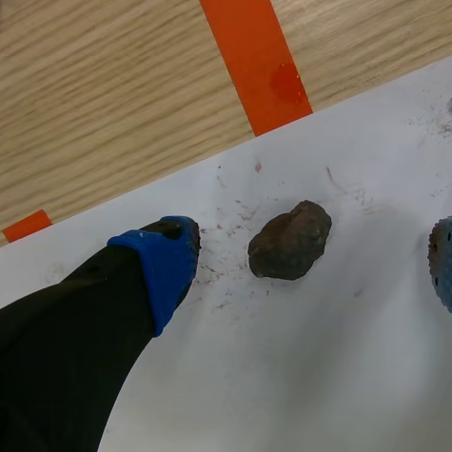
**Question:** Ignore everything else; how wide is the brown lumpy mineral located at column 289, row 241?
**Answer:** 19 mm

**Question:** Longest side of the brown lumpy mineral located at column 289, row 241 — how long?
A: 30 mm
B: 52 mm
**Answer:** A

**Question:** How far does the camera sit from the orange tape strip located at column 254, row 57?
A: 117 mm
B: 64 mm
**Answer:** A

**Question:** Order the white paper located at column 354, row 377 and the brown lumpy mineral located at column 289, row 241 by distance to the camera: which is closest?
A: the brown lumpy mineral
B: the white paper
**Answer:** A

